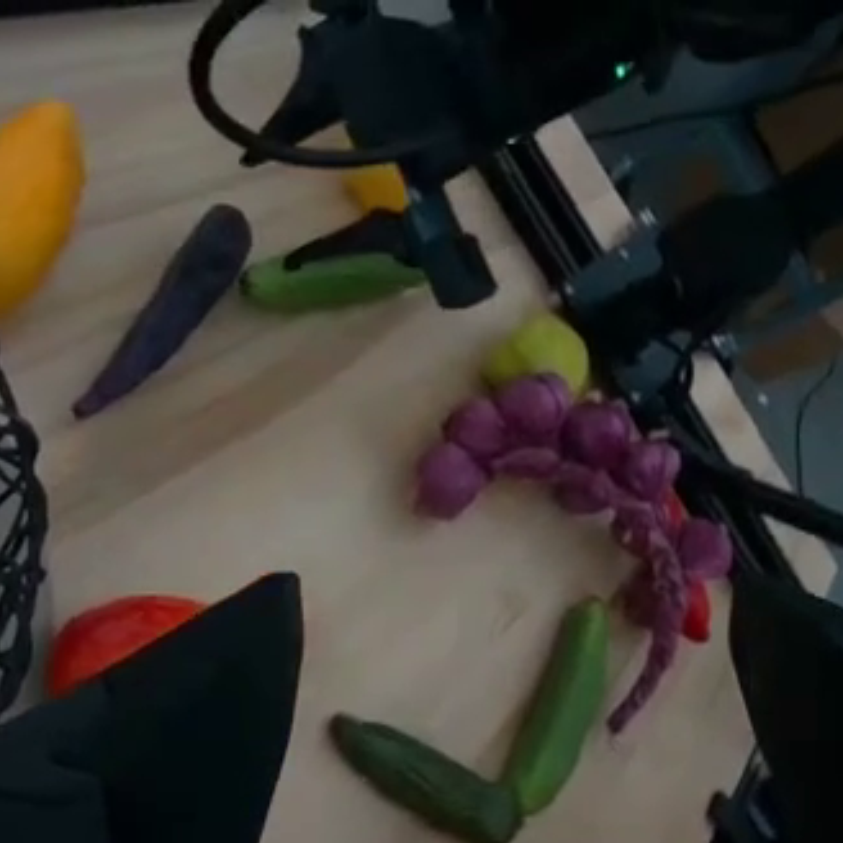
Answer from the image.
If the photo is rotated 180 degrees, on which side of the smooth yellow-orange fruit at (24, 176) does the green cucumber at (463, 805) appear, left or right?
Left.
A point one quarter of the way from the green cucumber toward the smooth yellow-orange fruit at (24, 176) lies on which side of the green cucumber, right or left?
Left.
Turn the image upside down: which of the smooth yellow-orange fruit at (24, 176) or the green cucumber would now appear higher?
The green cucumber.
